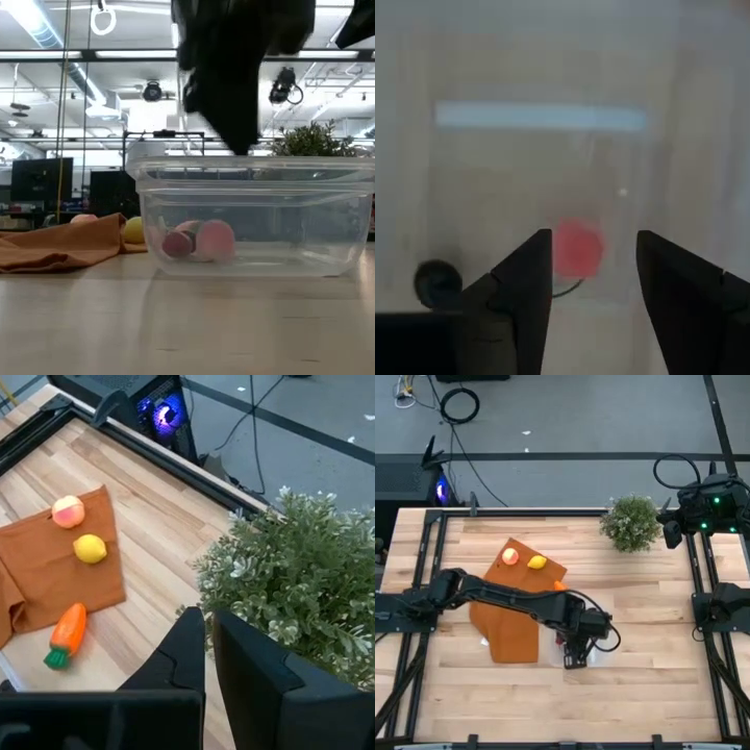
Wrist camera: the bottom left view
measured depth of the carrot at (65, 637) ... 43.6 centimeters
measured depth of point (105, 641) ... 46.0 centimeters
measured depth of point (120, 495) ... 59.1 centimeters
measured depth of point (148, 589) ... 48.9 centimeters
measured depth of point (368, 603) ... 24.4 centimeters
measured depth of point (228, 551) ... 28.3 centimeters
